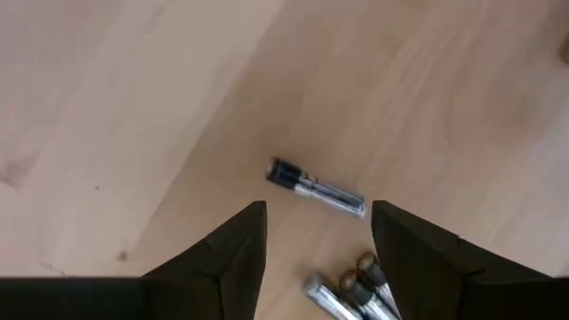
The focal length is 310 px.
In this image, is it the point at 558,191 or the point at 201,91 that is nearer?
the point at 201,91

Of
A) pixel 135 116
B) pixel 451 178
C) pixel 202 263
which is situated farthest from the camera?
pixel 451 178

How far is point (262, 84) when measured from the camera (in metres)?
0.116

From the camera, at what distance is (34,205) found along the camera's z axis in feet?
0.379

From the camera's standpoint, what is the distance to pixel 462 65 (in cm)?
12.4

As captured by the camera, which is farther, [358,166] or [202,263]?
[358,166]

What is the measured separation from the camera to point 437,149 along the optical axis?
131mm

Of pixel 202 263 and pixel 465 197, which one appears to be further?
pixel 465 197

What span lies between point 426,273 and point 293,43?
88 millimetres

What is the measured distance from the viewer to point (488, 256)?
66mm

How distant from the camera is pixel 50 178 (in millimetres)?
114

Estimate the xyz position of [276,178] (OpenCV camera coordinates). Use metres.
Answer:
(-0.003, 0.007, 0.117)

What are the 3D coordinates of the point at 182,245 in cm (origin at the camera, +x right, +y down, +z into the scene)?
(-4.1, 3.5, 12.6)

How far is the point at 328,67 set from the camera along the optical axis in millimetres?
118

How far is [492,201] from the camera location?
0.458 ft

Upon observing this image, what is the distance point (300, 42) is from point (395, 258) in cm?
8.1

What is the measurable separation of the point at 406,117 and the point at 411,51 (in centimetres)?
2.6

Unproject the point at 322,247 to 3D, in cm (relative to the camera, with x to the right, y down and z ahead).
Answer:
(1.7, 3.8, 13.4)

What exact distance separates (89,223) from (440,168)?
0.145 meters

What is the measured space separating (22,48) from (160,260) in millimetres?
89

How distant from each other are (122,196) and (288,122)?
7.0 cm

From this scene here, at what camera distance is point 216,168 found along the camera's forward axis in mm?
121

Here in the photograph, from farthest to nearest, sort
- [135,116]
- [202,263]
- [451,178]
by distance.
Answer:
[451,178] → [135,116] → [202,263]
